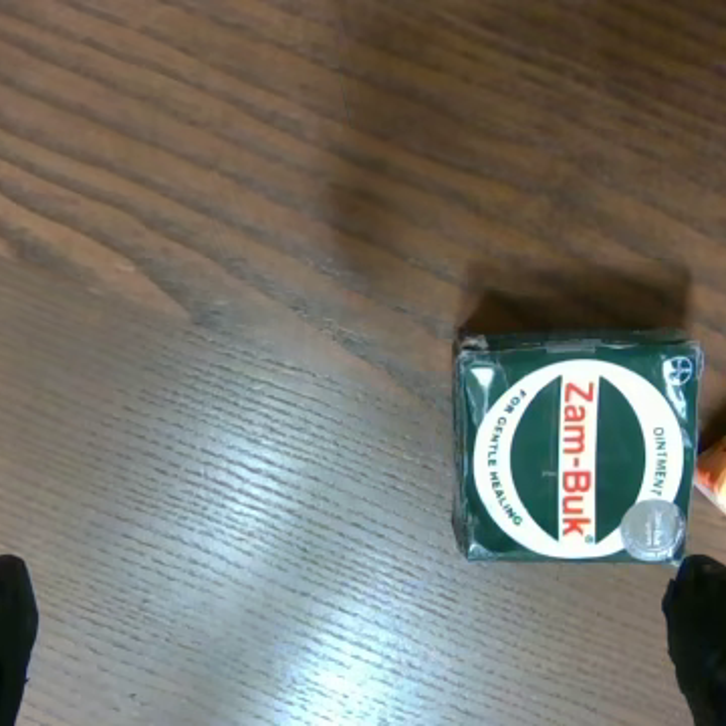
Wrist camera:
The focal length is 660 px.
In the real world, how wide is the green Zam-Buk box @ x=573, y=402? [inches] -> Just about 2.4 inches.
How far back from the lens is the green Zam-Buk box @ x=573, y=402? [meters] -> 0.172 meters from the camera.
